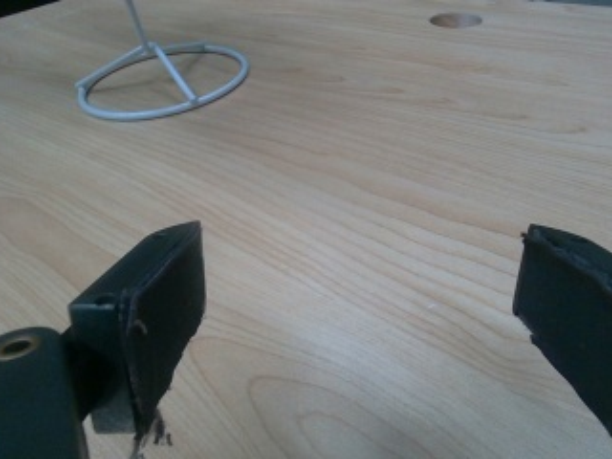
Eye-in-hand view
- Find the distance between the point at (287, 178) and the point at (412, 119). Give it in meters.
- Approximately 0.095 meters
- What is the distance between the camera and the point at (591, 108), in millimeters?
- Approximately 256 millimeters
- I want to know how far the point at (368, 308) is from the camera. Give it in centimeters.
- Approximately 16.2 centimeters
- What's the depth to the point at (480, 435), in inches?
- Approximately 4.9 inches
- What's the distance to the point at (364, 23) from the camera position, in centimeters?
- Approximately 41.1 centimeters
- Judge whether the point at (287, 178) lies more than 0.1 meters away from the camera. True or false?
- True
